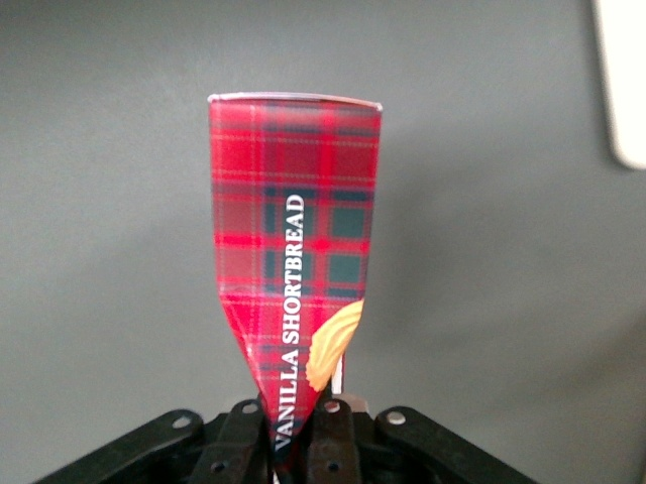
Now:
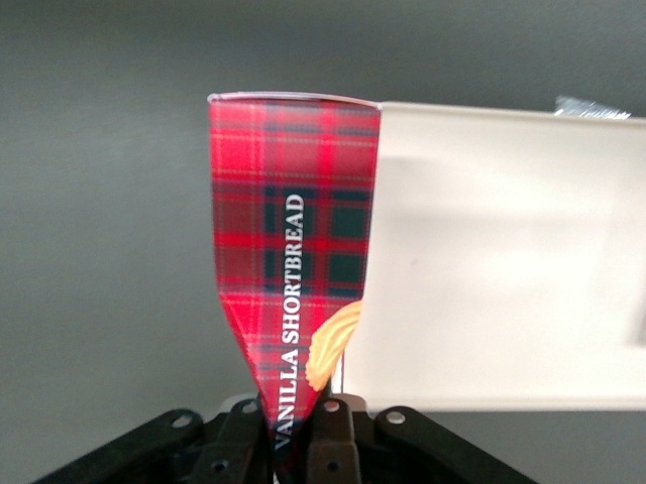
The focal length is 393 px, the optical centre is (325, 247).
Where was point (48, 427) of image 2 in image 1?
[388, 276]
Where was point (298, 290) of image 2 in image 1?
moved
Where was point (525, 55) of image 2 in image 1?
out of view
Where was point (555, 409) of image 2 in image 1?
out of view
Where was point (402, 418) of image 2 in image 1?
on the gripper
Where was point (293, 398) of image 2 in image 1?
moved
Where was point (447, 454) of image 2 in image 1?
on the gripper
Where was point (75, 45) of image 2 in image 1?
out of view
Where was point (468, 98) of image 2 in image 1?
out of view
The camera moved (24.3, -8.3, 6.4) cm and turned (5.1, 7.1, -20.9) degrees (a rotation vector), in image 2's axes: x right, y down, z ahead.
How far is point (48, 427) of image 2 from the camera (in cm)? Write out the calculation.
In image 1: (388, 276)
Lens distortion: small
Without the rotation = (388, 276) rotated by (-5.1, -7.1, 20.9) degrees = (319, 322)
Parallax in x = 319 - 48 = 271 px
Pixels from centre = 319 - 325 = -6 px
Depth = (focal length * move right - pixels from centre * move ahead) / parallax = (393 * 24.3 - (-6) * 6.4) / 271 = (9549.9 - (-38.4)) / 271 = 9588.3 / 271 = 35.4 cm
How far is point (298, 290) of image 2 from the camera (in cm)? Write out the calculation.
In image 1: it moved, so can't triangulate
Depth by eye ≈ 9.8 cm
